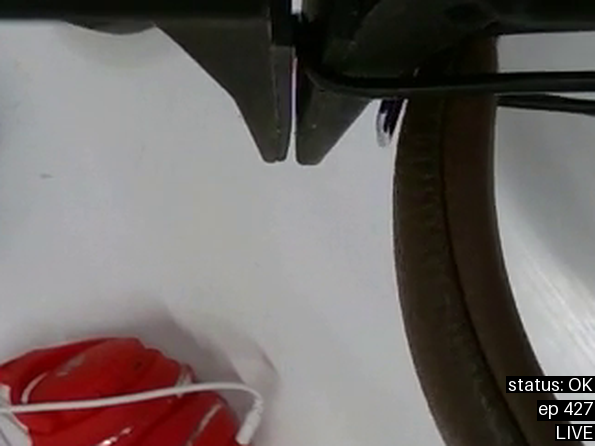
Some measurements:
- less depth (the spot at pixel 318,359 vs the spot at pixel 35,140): The spot at pixel 318,359.
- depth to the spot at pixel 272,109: 0.109m.
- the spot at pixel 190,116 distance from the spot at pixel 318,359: 0.139m.
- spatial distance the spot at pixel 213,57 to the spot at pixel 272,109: 0.020m.
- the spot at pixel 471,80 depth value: 0.107m.
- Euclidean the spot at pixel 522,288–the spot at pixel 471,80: 0.226m.
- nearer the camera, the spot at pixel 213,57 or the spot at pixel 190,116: The spot at pixel 213,57.
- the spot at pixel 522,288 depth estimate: 0.316m.
